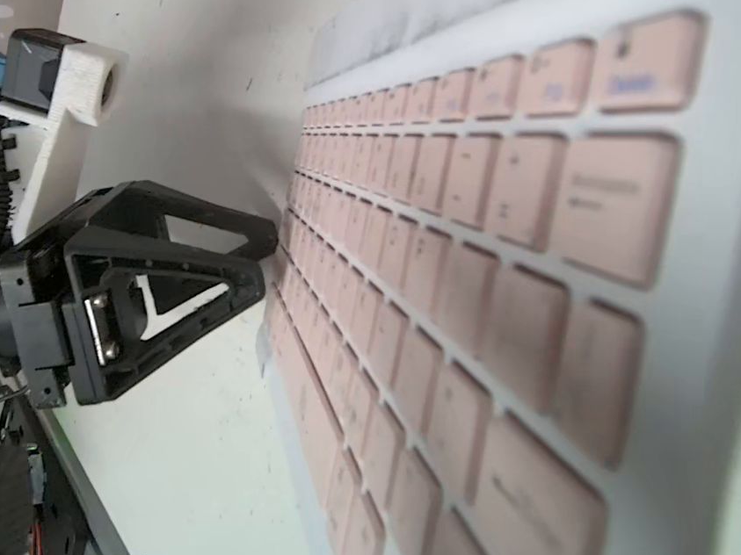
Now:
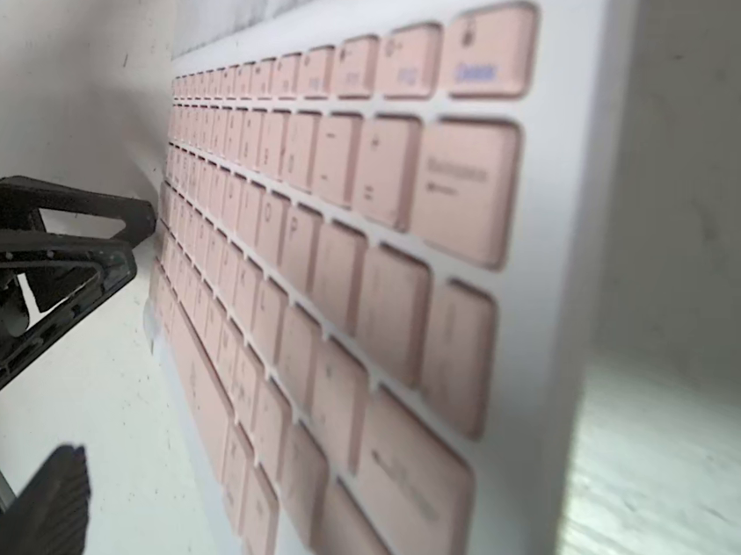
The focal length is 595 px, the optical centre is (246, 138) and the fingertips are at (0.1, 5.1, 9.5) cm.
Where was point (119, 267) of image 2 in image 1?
[249, 286]
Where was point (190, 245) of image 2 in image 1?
[309, 270]
